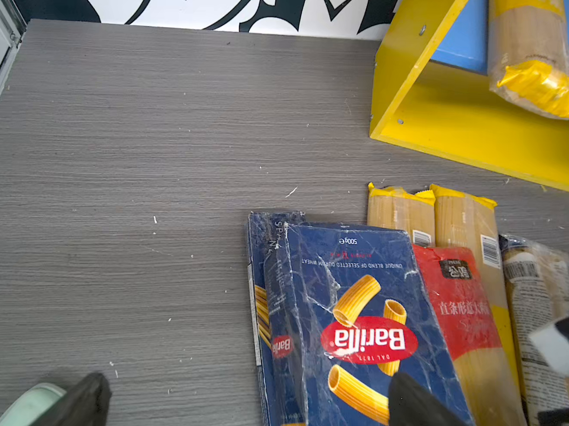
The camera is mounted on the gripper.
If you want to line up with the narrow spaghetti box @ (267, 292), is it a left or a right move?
Aligning the TCP with the narrow spaghetti box @ (267, 292) requires a shift to the right.
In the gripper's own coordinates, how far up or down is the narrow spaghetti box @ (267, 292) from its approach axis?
The up/down offset of the narrow spaghetti box @ (267, 292) from the tool axis, in the tool frame, is 3.7 in down.
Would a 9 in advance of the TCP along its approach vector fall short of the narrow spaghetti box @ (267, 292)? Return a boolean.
False
